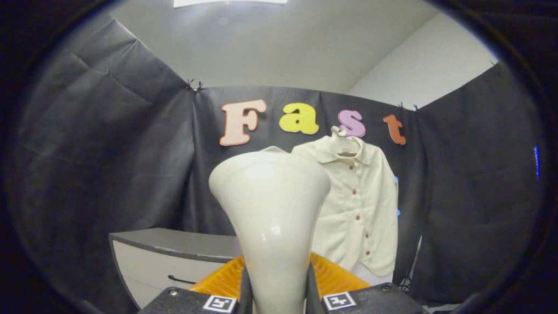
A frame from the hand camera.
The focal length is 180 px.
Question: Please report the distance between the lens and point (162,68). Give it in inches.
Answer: 25.6 in

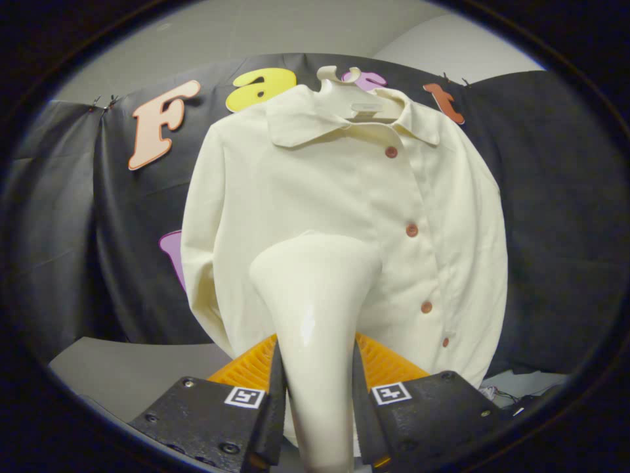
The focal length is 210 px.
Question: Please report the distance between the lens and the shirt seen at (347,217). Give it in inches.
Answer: 7.8 in

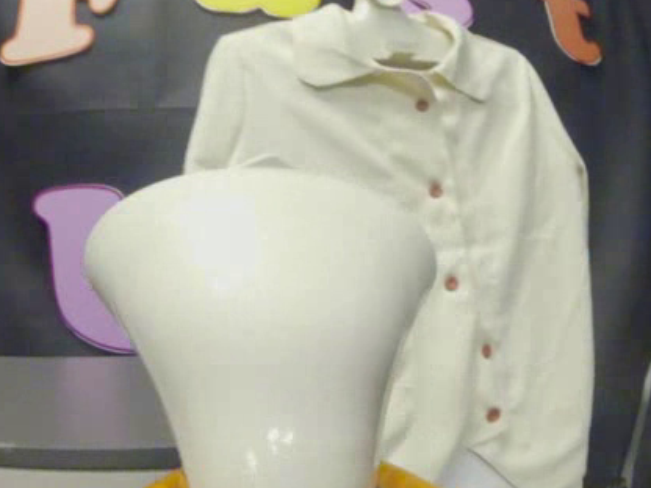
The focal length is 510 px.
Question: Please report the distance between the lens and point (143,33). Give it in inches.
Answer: 28.5 in

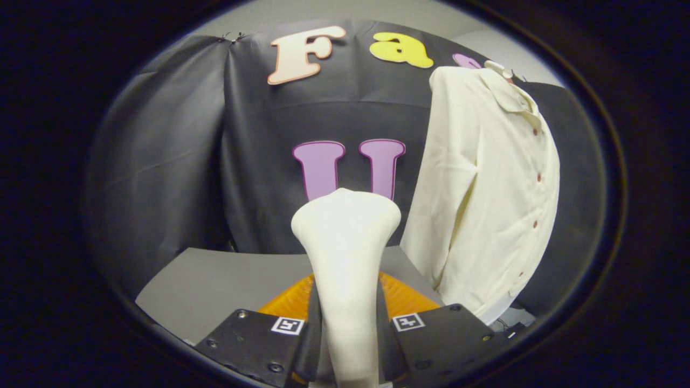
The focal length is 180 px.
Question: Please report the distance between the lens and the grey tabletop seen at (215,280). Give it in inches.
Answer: 8.5 in

